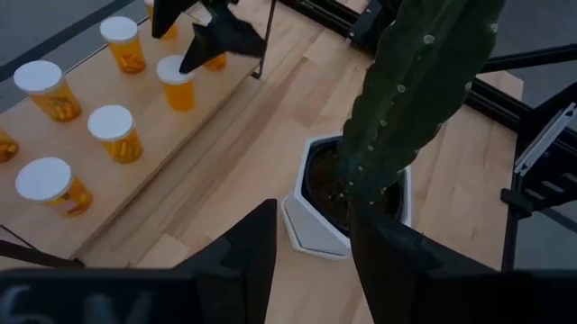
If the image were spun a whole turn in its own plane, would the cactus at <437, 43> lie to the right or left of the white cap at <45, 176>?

right

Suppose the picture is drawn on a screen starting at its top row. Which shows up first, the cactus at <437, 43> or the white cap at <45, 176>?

the cactus

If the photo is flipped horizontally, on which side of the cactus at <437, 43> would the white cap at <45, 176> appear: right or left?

right

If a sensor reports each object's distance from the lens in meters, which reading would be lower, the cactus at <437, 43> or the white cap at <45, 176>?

the cactus

